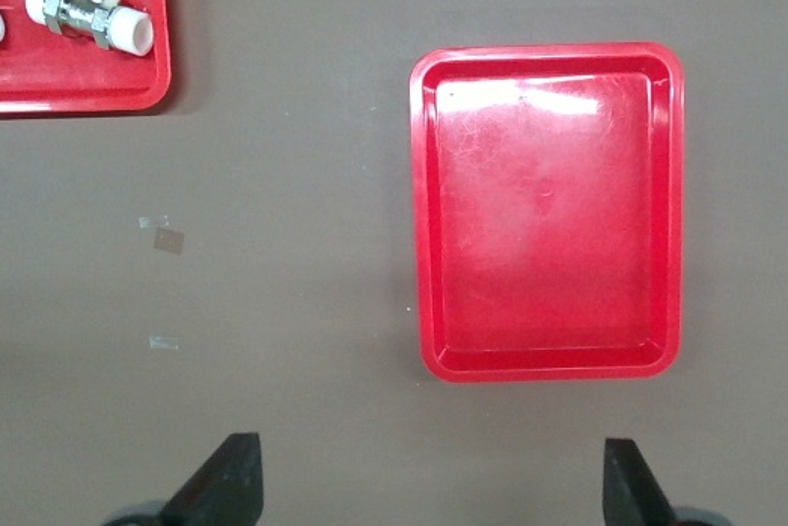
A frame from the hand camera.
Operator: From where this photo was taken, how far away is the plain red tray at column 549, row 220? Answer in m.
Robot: 0.601
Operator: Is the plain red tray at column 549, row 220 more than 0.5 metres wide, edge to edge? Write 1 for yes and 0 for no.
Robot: 0
